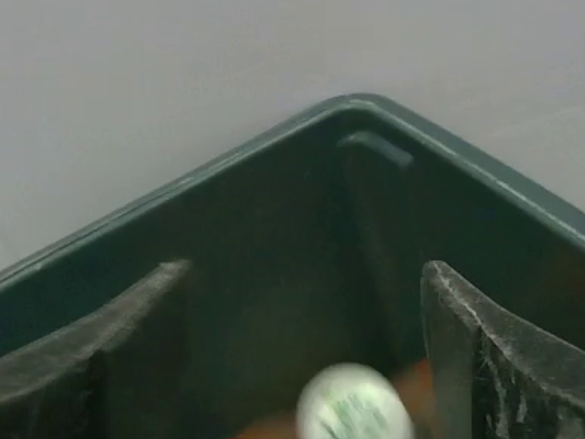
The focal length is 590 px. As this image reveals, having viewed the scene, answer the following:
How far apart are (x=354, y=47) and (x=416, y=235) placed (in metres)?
0.088

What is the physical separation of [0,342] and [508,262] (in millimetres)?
200

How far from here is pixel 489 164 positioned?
217 millimetres

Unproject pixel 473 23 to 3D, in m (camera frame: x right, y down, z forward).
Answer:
(0.076, -0.082, 0.239)

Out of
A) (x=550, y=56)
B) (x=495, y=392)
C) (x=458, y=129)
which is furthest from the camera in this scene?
(x=458, y=129)

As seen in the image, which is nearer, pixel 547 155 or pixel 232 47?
pixel 232 47

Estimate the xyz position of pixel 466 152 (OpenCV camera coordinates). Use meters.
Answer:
(0.067, -0.026, 0.224)

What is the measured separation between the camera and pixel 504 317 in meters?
0.104

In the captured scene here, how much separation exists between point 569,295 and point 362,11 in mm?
132

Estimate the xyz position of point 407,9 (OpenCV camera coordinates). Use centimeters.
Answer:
(4.6, -8.4, 23.3)

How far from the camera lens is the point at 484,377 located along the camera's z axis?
0.317 feet

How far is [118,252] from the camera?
0.812ft

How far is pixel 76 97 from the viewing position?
0.790 ft

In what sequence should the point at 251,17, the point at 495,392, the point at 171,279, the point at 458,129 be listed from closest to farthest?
1. the point at 495,392
2. the point at 171,279
3. the point at 251,17
4. the point at 458,129

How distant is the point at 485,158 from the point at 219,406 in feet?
0.607

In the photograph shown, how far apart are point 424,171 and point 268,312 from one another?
10.7cm

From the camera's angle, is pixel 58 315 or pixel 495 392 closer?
pixel 495 392

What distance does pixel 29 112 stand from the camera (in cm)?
24.2

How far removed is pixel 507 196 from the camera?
7.97 inches

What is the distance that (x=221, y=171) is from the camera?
0.252 metres

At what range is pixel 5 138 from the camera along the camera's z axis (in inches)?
9.77

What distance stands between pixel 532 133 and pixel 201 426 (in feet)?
0.727
